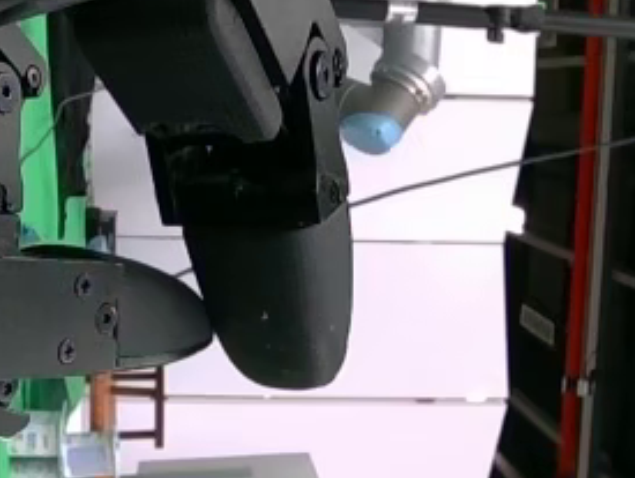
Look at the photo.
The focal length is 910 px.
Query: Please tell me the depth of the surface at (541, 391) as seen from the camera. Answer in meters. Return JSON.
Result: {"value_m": 5.874}
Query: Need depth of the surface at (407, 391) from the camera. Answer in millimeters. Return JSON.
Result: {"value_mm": 2374}
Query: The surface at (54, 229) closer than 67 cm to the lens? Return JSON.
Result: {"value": false}
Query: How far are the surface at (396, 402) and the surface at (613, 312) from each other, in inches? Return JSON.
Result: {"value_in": 117.6}
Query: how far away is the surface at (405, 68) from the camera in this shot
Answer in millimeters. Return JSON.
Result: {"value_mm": 1847}
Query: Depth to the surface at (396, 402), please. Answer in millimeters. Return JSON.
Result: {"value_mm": 2381}
